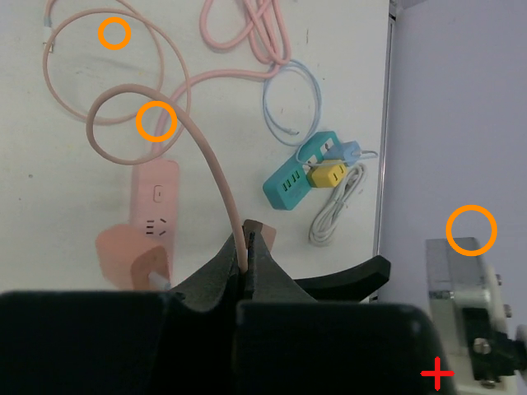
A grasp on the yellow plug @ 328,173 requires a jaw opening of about 0.057 m.
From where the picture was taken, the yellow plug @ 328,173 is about 0.459 m away.
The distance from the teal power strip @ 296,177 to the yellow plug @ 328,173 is 0.048 m.
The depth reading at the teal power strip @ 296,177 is 0.481 m.
